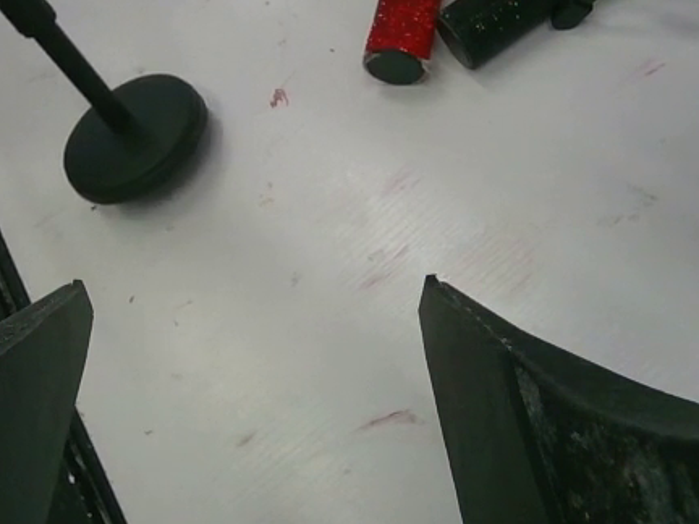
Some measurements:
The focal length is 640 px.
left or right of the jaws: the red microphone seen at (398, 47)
right
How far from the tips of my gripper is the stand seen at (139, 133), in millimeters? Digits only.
314
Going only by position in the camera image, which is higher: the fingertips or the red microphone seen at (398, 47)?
the red microphone seen at (398, 47)
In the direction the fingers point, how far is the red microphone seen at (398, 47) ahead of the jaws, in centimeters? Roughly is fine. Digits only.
24
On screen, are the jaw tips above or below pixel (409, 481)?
above
